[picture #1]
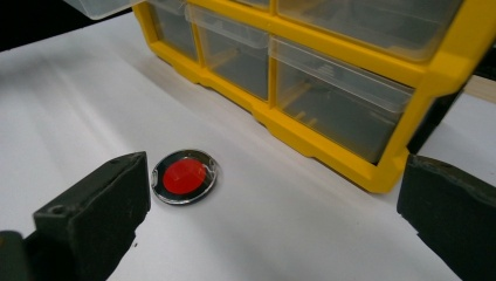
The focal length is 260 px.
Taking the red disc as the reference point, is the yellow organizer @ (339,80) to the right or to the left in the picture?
Right.

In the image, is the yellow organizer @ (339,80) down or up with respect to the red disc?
Up.

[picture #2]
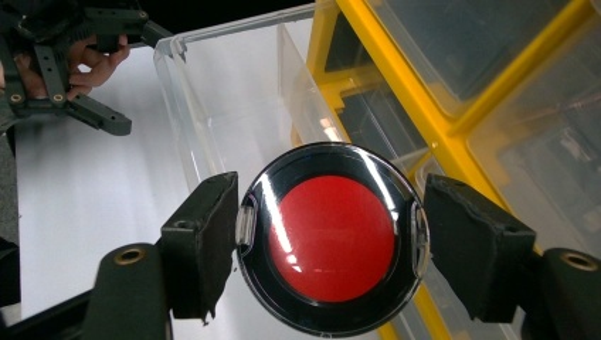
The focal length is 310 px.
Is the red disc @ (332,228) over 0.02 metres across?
Yes.

